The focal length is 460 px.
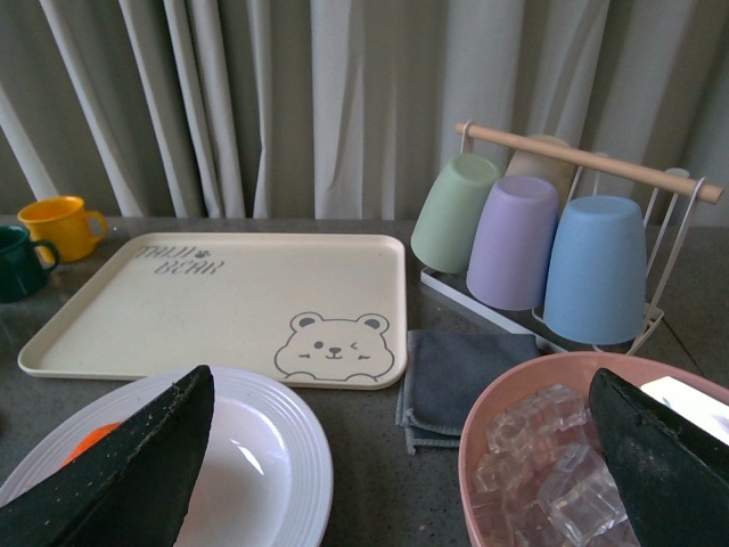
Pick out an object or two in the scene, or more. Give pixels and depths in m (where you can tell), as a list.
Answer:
- orange (89, 442)
- grey cloth (461, 377): 0.394 m
- cup rack (638, 172): 0.373 m

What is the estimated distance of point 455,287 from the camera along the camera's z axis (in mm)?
523

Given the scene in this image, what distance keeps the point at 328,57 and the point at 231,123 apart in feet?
0.542

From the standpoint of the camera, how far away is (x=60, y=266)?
1.964 ft

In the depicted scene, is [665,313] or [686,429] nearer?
[686,429]

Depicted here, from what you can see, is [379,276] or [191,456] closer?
[191,456]

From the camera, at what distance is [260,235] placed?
2.082ft

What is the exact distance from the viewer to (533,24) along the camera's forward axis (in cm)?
51.4

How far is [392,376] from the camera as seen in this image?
1.335 feet

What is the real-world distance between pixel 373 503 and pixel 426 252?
248mm

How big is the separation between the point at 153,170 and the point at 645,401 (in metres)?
0.738

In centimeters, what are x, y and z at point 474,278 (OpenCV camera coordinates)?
(10.3, 0.0, 42.6)

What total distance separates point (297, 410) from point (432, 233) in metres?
0.219

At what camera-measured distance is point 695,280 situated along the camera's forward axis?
0.549m

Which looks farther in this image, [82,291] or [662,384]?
[82,291]

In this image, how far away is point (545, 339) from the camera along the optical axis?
1.452 ft

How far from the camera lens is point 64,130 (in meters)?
0.667

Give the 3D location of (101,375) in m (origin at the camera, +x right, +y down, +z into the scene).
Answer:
(-0.244, 0.089, 0.417)
